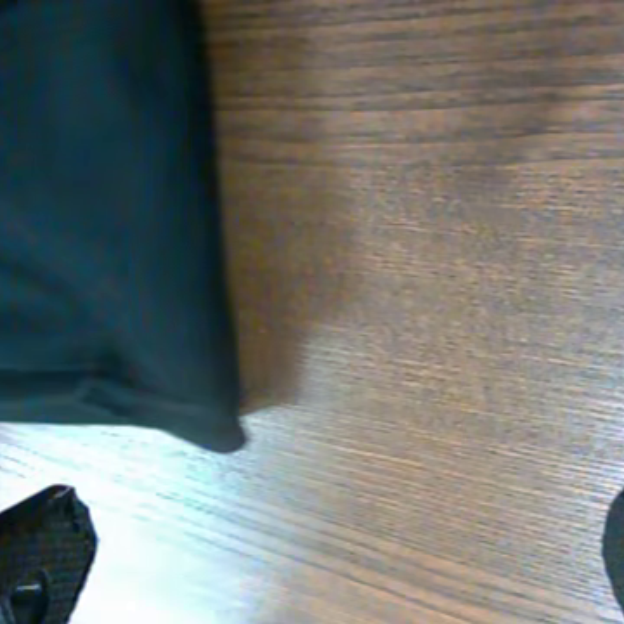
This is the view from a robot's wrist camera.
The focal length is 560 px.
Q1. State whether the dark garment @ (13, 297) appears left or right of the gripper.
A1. Easy: left.

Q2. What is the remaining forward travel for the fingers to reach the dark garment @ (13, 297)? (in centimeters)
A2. About 12.9 centimeters along the axis.

